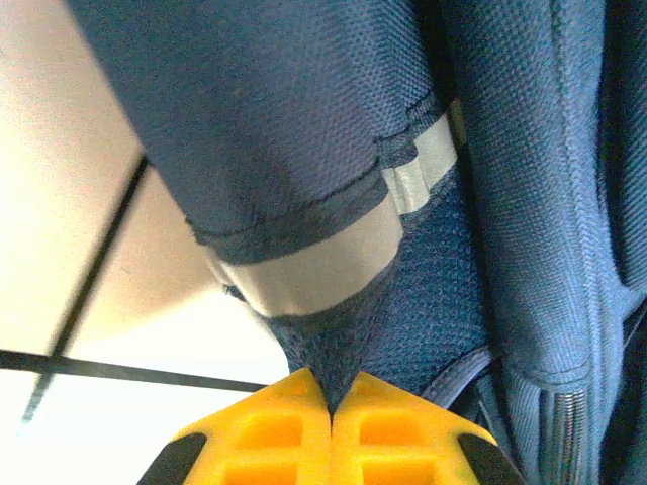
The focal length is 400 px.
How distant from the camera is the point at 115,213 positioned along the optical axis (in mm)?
93

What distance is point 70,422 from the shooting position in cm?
9.3

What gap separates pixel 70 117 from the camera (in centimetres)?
8.3

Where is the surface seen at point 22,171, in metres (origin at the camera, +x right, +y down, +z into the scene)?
(-0.060, -0.015, 0.079)

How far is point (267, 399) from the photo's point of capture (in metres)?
0.075

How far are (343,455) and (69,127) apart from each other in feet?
0.272

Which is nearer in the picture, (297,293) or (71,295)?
(297,293)

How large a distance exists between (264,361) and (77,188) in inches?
3.02

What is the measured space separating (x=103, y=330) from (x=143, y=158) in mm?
42

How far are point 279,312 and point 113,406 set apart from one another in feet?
0.202

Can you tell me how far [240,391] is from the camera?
0.419 feet

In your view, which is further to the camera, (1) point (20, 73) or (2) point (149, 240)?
(2) point (149, 240)

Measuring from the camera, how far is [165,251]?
103mm

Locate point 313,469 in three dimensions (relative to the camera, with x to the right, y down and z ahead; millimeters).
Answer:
(-1, 31, 55)

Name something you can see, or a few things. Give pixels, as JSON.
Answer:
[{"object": "student bag", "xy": [304, 121]}]

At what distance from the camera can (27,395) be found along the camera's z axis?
3.40 inches

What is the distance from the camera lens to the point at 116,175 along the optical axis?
0.091 m
